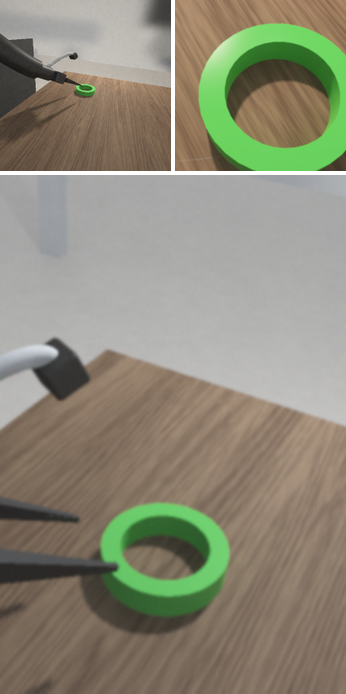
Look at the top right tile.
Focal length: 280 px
> Is the point at (176, 128) nearer to the camera than the point at (258, 160), or the other way round?
A: the point at (258, 160)
B: the point at (176, 128)
A: the point at (258, 160)
> distance camera the point at (261, 86)
A: 98 mm
B: 210 mm
B: 210 mm
> is the point at (337, 108) closer than 90 mm to the camera
A: Yes
B: No
B: No
> Give an estimate of the distance between the point at (258, 160) and the point at (218, 100).
A: 14 mm
B: 45 mm
C: 25 mm
D: 81 mm
B: 45 mm
